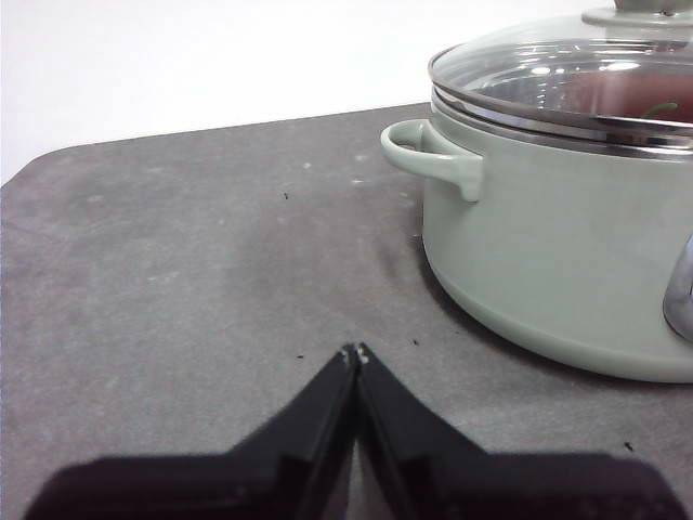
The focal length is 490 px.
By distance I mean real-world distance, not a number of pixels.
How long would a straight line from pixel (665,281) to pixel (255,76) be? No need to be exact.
65 cm
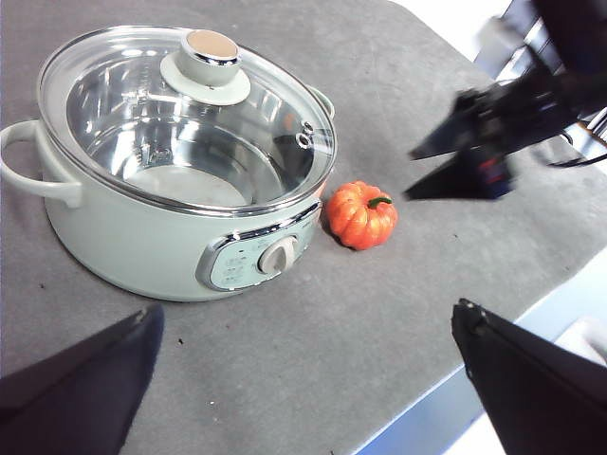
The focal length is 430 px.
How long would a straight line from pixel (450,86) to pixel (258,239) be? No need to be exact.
74 cm
